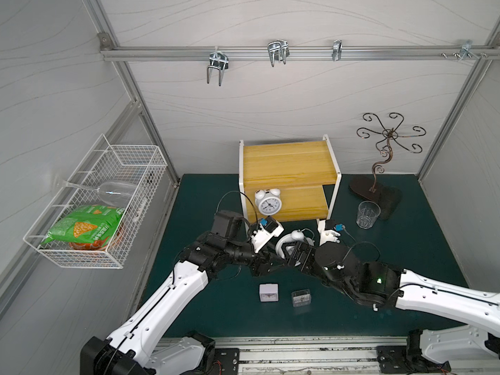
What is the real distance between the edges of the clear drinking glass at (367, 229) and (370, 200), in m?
0.115
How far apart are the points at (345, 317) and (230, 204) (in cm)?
53.8
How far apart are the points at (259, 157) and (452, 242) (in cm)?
86.1
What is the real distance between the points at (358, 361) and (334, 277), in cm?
43.5
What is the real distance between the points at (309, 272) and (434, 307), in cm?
25.8
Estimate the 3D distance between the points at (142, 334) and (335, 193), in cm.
59.2
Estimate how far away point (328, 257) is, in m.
0.504
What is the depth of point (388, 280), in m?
0.496
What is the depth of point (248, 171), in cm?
79.7
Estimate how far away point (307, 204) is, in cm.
90.9
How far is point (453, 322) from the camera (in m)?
0.467
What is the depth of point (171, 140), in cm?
110.0
